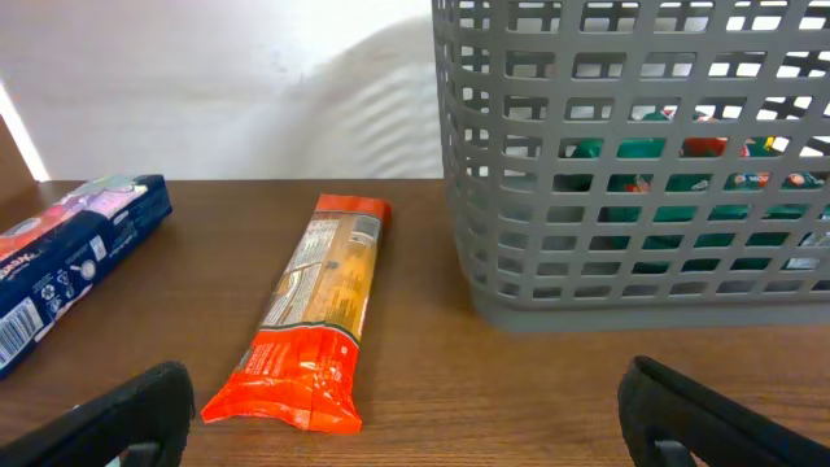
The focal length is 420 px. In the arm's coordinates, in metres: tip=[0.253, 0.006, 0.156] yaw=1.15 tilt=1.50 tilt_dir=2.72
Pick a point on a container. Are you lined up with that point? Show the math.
Container: pixel (623, 155)
Going straight down, the gripper lands: below the picture
Gap right in the picture ≈ 0.121 m
Gap up in the picture ≈ 0.169 m
Picture right, in the arm's axes = (cos(yaw), sin(yaw)) = (cos(1.15), sin(1.15)) = (0.408, 0.913)
Picture up, in the arm's axes = (-sin(yaw), cos(yaw)) = (-0.913, 0.408)
Move = gap right × picture right + gap up × picture up = 0.121 × (0.408, 0.913) + 0.169 × (-0.913, 0.408) = (-0.105, 0.179) m
New position = tip + move = (0.253, 0.006) + (-0.105, 0.179) = (0.148, 0.185) m
Distance to move = √((-0.105)² + 0.179²) = 0.208 m
Lined up (within 0.02 m)? 0.208 ≥ 0.02, so no
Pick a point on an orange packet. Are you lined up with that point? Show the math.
Orange packet: pixel (311, 313)
Going straight down, the gripper lands: below the picture
Gap right in the picture ≈ -0.076 m
Gap up in the picture ≈ 0.174 m
Picture right, in the arm's axes = (cos(yaw), sin(yaw)) = (cos(1.15), sin(1.15)) = (0.408, 0.913)
Picture up, in the arm's axes = (-sin(yaw), cos(yaw)) = (-0.913, 0.408)
Move = gap right × picture right + gap up × picture up = -0.076 × (0.408, 0.913) + 0.174 × (-0.913, 0.408) = (-0.190, 0.002) m
New position = tip + move = (0.253, 0.006) + (-0.190, 0.002) = (0.063, 0.008) m
Distance to move = √((-0.190)² + 0.002²) = 0.190 m
Lined up (within 0.02 m)? 0.190 ≥ 0.02, so no
